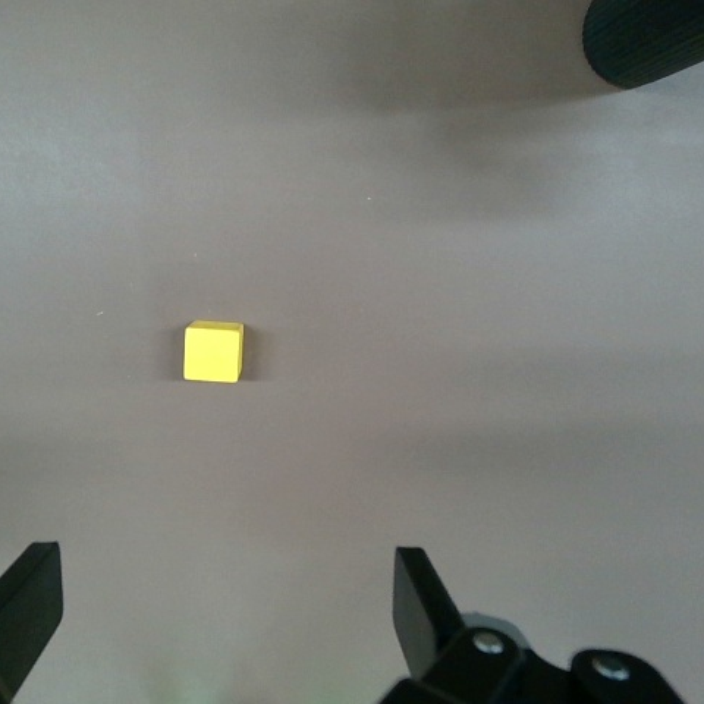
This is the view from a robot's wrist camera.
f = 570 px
Operator: Measured only along the gripper's pointing direction, how far away from the fingertips is the yellow block near (213, 354), in cm?
Robot: 35.8
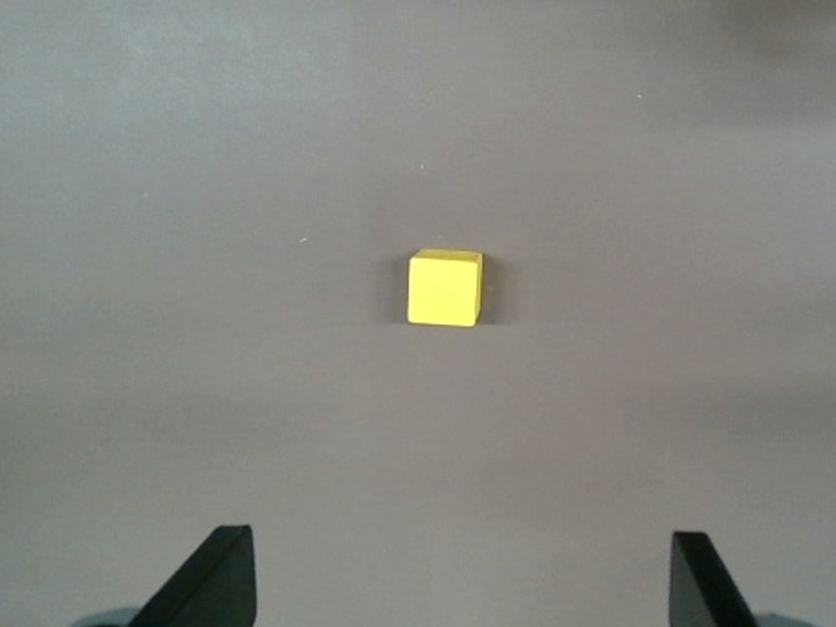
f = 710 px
Operator: Measured only along the gripper's pointing direction, how far away from the fingertips is the block near (446, 288), in cm?
Robot: 35.7
